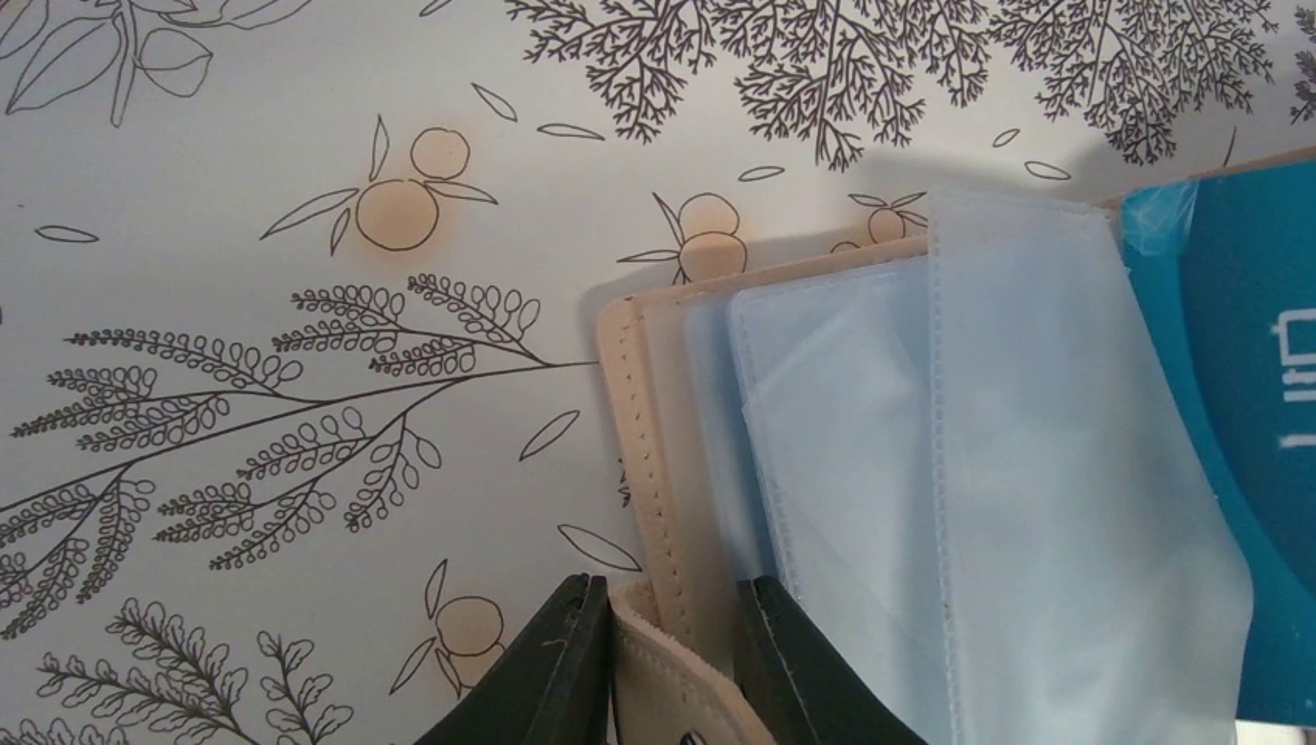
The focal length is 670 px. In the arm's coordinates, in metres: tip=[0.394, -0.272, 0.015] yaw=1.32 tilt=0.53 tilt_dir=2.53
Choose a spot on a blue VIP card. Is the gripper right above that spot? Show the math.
Blue VIP card: pixel (1217, 232)
Going straight down, the gripper lands at: (673, 613)
Error right in the image ~ 0.081 m
Error up in the image ~ 0.054 m
Image right, in the arm's axes = (cos(yaw), sin(yaw)) = (cos(1.32), sin(1.32)) = (0.248, 0.969)
Image up, in the arm's axes = (-sin(yaw), cos(yaw)) = (-0.969, 0.248)
Move = error right * image right + error up * image up = 0.081 * (0.248, 0.969) + 0.054 * (-0.969, 0.248) = (-0.032, 0.092) m
New position = tip + move = (0.394, -0.272) + (-0.032, 0.092) = (0.362, -0.180) m
Length of the move = sqrt((-0.032)**2 + 0.092**2) = 0.097 m
Lined up (within 0.02 m)? 0.097 >= 0.02, so no
